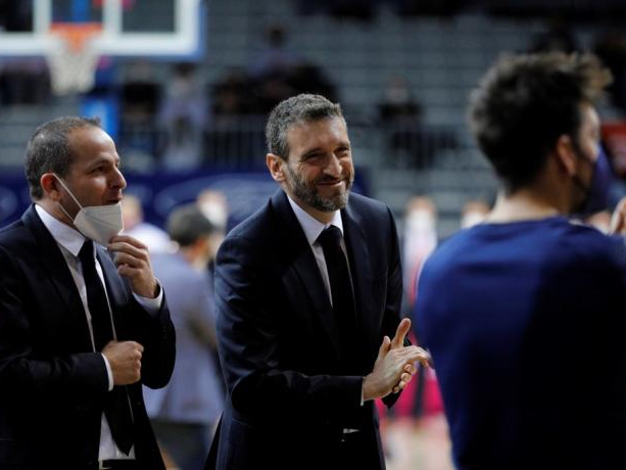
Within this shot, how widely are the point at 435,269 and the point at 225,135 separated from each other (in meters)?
13.2

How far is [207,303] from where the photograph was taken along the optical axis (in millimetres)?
5822

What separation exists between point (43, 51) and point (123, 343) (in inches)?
417

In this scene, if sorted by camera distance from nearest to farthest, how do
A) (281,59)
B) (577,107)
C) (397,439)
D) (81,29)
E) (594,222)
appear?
(577,107), (594,222), (397,439), (81,29), (281,59)

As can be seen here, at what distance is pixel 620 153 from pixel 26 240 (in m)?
13.7

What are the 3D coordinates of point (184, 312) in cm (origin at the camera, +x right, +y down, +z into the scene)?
(-68, 41, 578)

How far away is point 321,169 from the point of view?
131 inches

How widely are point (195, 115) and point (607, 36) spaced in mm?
6650

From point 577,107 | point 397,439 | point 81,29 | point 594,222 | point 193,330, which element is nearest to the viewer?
point 577,107

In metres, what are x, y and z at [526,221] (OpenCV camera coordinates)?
(0.47, -0.03, 2.43)

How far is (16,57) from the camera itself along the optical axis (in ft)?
43.4

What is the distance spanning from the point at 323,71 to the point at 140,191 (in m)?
4.62

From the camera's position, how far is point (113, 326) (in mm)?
3316

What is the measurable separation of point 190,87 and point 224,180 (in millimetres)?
1984

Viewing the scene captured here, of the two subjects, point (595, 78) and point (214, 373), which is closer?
point (595, 78)

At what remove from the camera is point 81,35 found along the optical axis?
13189 mm

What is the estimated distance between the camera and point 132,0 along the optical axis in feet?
43.4

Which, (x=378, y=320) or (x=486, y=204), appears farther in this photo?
(x=486, y=204)

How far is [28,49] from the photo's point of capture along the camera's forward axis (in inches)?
510

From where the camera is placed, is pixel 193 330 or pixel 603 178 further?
pixel 193 330

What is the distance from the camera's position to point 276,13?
19.9m

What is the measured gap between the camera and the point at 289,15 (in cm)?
1975

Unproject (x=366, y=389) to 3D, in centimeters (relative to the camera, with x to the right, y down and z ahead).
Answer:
(15, 45, 320)
